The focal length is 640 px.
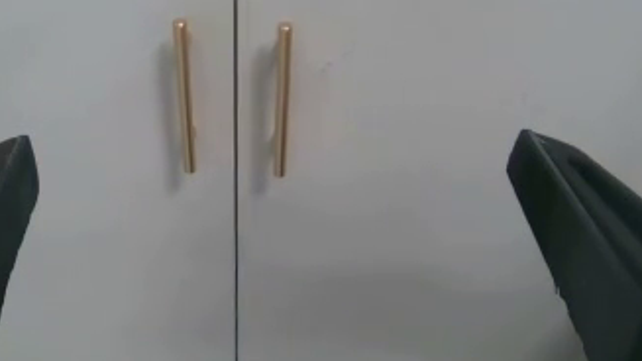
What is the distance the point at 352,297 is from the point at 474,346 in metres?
0.181

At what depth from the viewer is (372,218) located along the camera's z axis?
667 mm

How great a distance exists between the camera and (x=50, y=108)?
0.548 meters

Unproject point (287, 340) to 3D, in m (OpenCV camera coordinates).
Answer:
(-0.044, 0.199, 0.801)

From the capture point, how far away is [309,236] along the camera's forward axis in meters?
0.680

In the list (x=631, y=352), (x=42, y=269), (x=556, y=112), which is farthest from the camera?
(x=42, y=269)

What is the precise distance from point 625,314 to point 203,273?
63.9 cm

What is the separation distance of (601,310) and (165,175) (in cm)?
54.1

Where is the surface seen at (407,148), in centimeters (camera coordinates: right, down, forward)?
(7.6, -3.0, 61.0)

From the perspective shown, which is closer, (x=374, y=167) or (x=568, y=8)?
(x=568, y=8)

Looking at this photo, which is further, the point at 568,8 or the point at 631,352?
the point at 568,8

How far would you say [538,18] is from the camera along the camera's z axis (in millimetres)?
532

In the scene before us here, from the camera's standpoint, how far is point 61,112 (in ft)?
1.812

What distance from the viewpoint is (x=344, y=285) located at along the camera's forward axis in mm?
736

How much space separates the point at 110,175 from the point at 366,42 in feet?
0.889

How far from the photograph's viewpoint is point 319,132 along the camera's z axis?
59.1 cm

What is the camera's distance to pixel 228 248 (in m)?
0.684

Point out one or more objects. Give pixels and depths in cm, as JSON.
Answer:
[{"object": "cabinet doors", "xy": [222, 197], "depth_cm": 63.7}]
